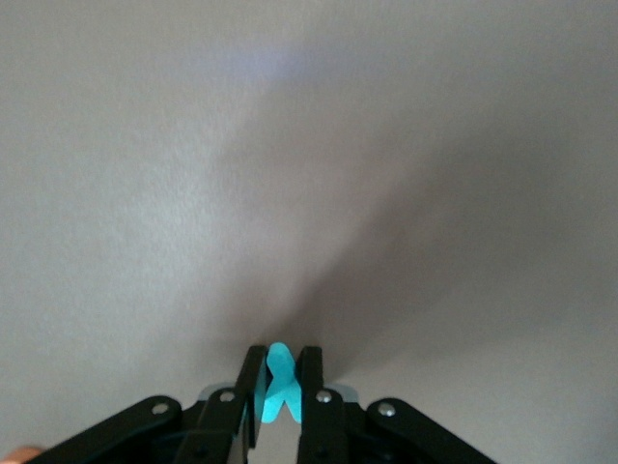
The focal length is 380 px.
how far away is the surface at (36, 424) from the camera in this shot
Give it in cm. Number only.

16.7

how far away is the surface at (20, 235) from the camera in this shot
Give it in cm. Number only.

15.1

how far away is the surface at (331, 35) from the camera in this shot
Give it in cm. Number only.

13.8

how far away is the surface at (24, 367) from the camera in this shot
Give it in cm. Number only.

16.2

